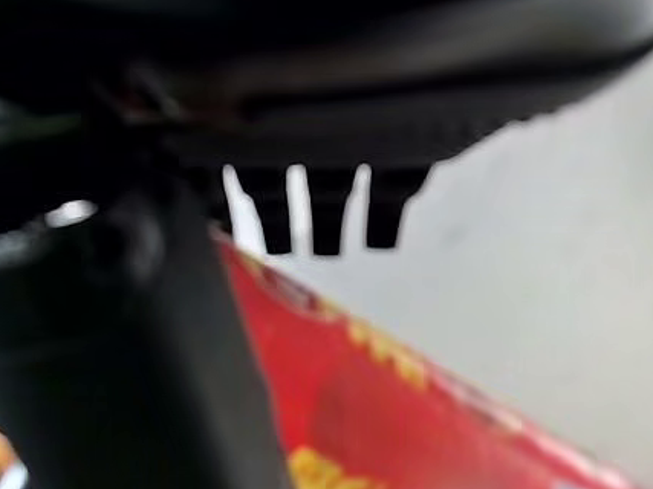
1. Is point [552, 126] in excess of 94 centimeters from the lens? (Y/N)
N
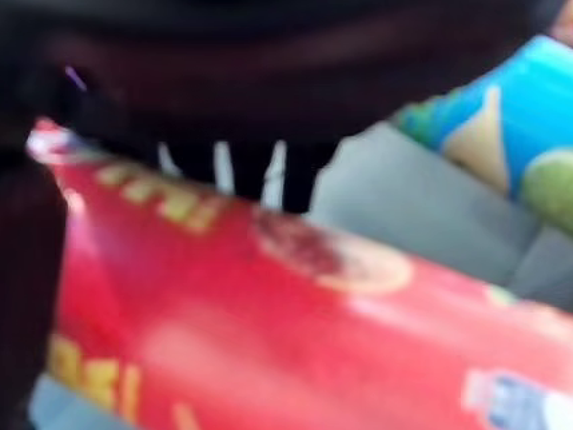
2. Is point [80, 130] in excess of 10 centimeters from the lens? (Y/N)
N
